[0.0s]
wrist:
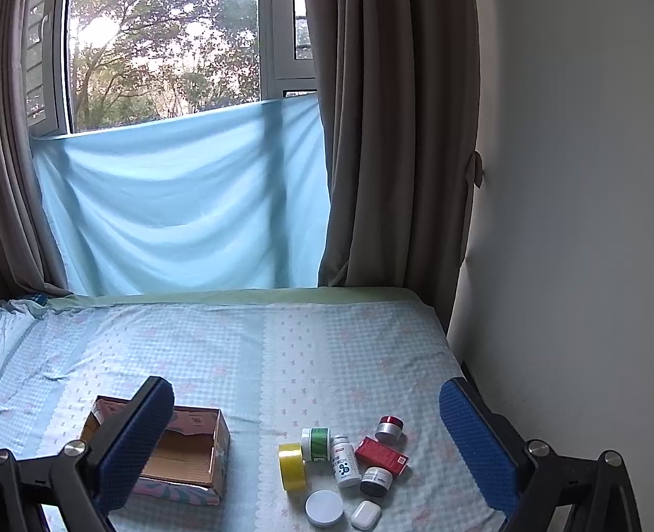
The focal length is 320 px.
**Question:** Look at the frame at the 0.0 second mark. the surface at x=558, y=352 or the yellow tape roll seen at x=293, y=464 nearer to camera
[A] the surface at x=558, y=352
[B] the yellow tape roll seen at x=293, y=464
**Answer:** [B] the yellow tape roll seen at x=293, y=464

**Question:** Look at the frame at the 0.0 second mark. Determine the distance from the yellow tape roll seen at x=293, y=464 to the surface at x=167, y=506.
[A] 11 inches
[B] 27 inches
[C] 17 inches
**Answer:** [A] 11 inches

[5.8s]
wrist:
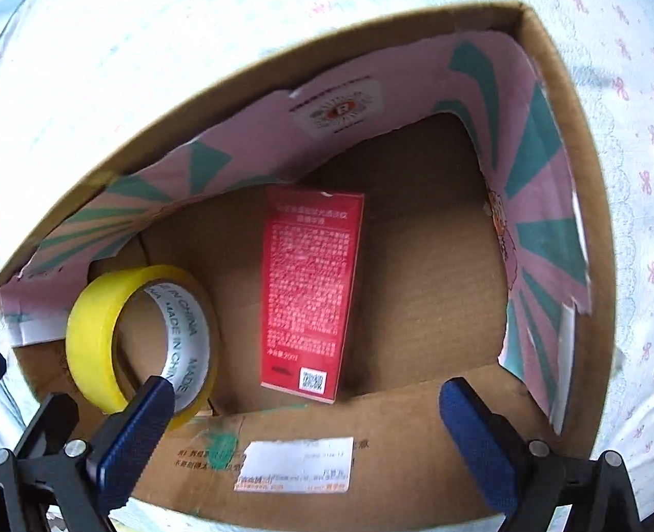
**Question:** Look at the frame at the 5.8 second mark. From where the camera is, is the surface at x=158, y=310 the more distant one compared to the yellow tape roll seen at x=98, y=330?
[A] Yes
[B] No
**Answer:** [A] Yes

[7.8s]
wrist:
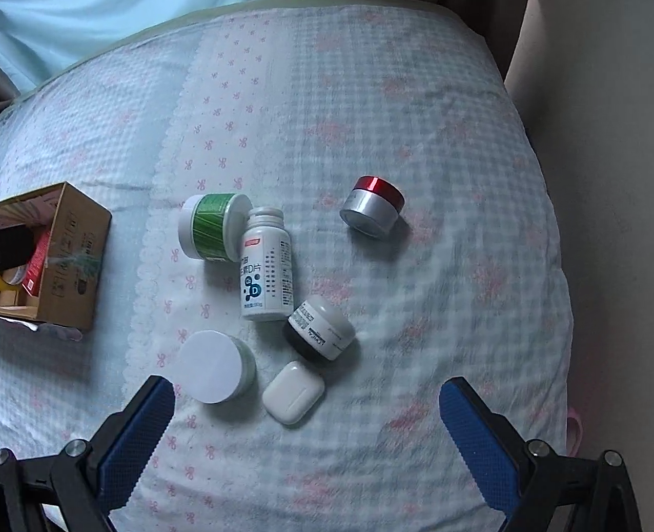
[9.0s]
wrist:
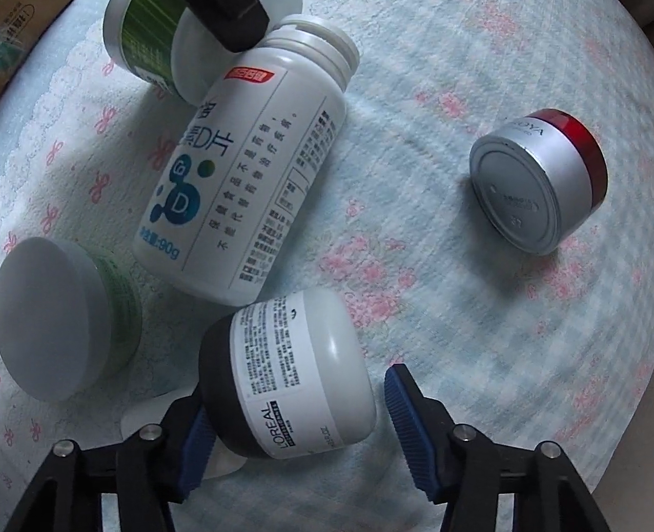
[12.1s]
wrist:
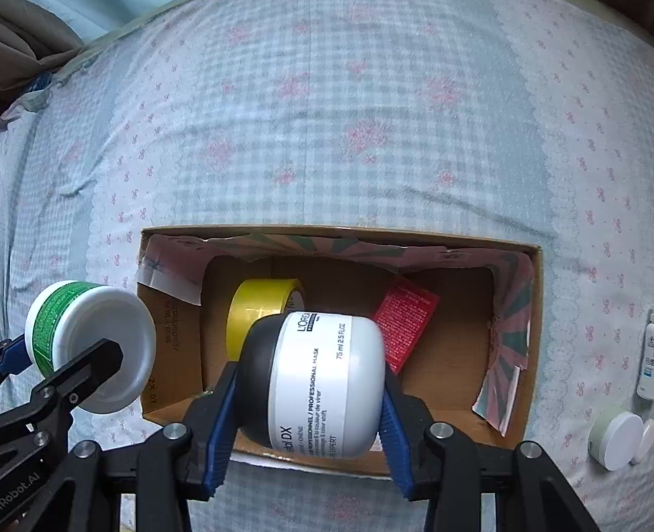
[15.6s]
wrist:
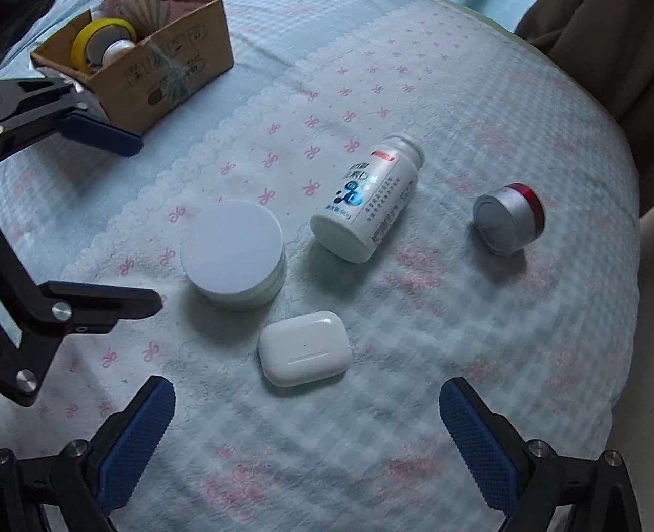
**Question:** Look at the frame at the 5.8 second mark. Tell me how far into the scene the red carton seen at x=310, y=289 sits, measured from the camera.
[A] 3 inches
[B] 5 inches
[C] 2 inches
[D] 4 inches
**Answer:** [B] 5 inches

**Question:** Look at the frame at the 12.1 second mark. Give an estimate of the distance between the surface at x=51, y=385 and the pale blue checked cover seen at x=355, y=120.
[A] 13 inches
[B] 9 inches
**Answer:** [A] 13 inches

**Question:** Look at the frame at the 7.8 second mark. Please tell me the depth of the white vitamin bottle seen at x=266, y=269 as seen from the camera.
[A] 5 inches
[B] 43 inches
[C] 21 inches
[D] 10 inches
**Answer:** [D] 10 inches

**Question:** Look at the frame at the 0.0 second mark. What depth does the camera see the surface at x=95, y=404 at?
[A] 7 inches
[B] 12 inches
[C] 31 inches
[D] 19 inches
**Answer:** [D] 19 inches

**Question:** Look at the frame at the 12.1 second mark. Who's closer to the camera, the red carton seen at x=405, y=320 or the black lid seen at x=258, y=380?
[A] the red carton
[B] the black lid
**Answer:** [B] the black lid

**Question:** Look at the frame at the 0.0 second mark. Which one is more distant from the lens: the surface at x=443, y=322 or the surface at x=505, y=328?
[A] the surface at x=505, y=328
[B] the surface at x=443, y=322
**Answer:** [B] the surface at x=443, y=322

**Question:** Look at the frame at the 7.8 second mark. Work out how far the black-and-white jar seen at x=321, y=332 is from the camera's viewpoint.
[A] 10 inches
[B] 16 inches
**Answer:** [A] 10 inches

